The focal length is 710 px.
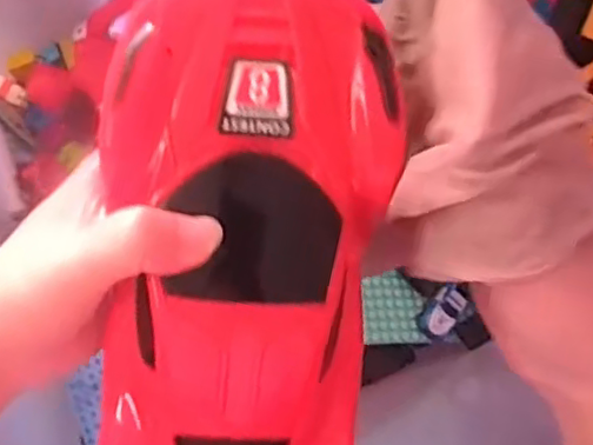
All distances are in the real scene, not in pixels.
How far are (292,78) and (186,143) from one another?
0.129ft

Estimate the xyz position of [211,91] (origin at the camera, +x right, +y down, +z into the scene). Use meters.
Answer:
(-0.027, -0.041, 0.217)

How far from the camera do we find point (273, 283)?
0.871ft

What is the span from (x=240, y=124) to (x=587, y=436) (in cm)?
15.8

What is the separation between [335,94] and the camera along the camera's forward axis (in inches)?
8.96

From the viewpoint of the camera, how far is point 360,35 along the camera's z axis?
0.736ft

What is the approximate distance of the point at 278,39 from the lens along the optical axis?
0.720 ft

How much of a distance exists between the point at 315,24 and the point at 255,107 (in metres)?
0.03

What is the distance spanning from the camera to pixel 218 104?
21.9cm

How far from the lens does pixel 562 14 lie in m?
0.63

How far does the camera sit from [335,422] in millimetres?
269

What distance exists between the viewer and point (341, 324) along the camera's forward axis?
25.5cm

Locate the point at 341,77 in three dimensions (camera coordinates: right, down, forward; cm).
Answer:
(1.3, -4.6, 22.6)

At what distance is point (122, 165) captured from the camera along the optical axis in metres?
0.22

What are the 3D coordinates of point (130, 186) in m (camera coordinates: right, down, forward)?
(-0.055, -0.012, 0.225)
